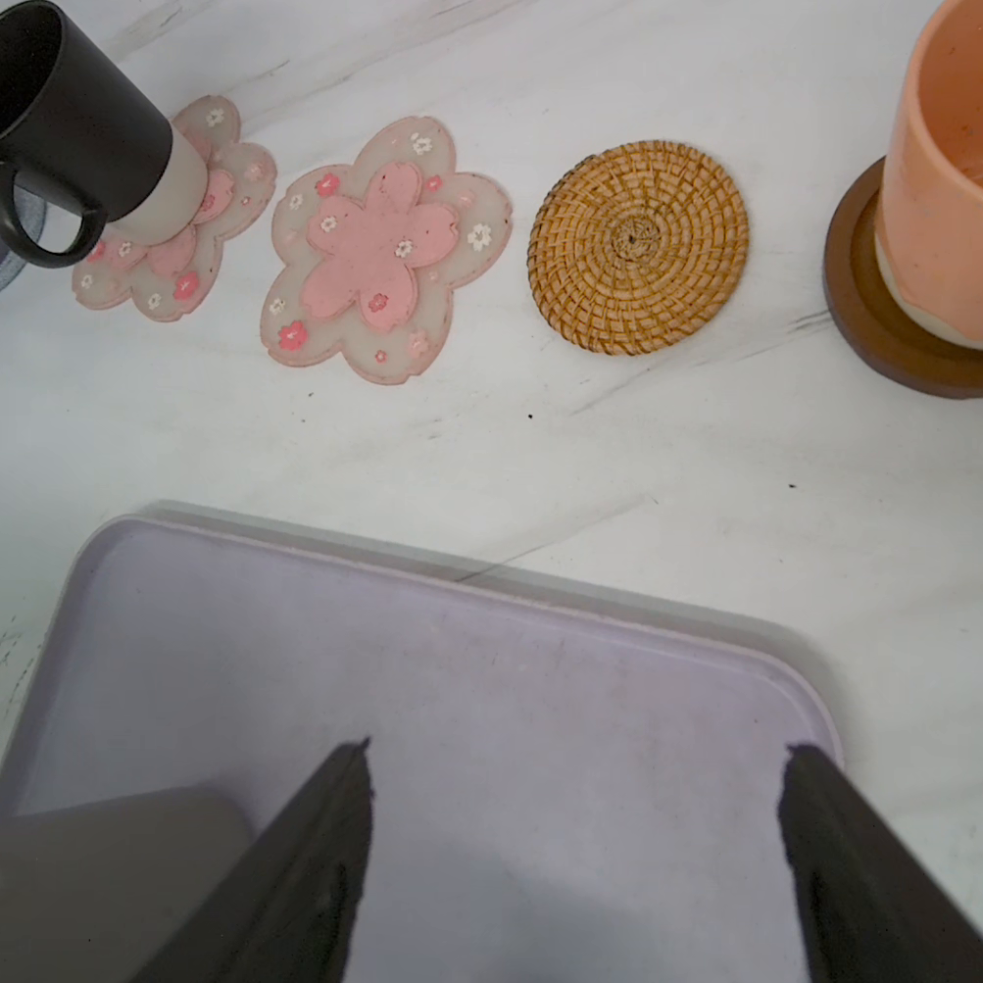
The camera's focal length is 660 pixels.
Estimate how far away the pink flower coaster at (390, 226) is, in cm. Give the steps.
Real span ≈ 14.6 cm
Edges: (303, 366), (448, 133)
Span in the image = √((448 − 303)² + (366 − 133)²) = 274 px
Depth = focal length × real span ÷ span in the image = 660 × 14.6 ÷ 274 = 35.2 cm
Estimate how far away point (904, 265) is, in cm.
22.8
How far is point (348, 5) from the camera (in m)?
0.434
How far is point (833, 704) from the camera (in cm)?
24.2
